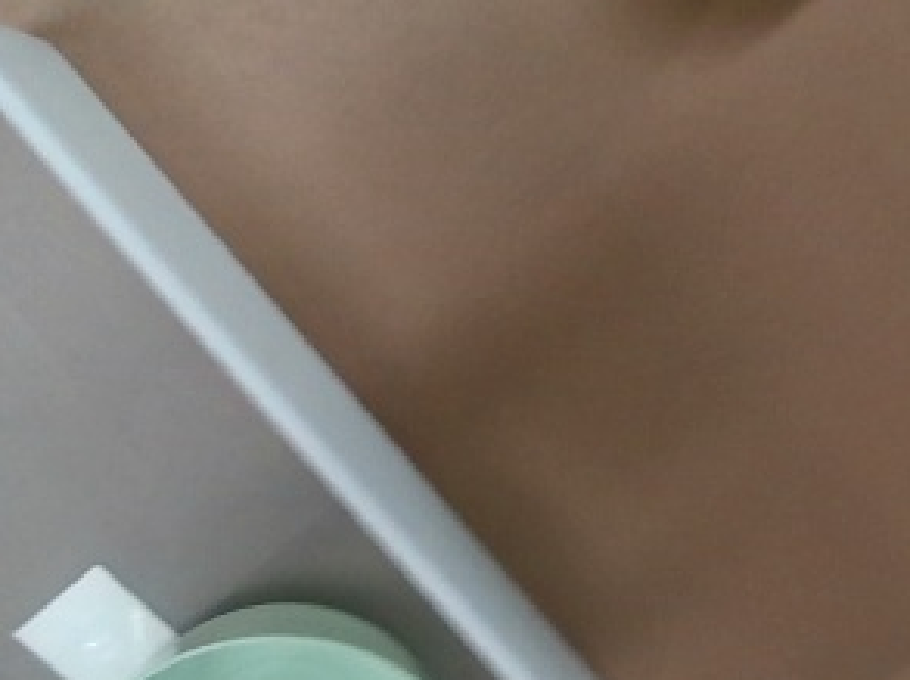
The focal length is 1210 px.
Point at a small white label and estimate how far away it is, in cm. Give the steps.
Location: (91, 631)
Endpoints: (56, 596), (137, 678)
Apparent span = √((137 - 56)² + (678 - 596)²) = 115 px
Real span ≈ 3.6 cm
Distance from the camera = focal length × real span / apparent span = 1210 × 3.6 / 115 = 37.9 cm
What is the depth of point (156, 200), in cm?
30.3
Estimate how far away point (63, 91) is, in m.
0.29
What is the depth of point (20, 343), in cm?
34.5
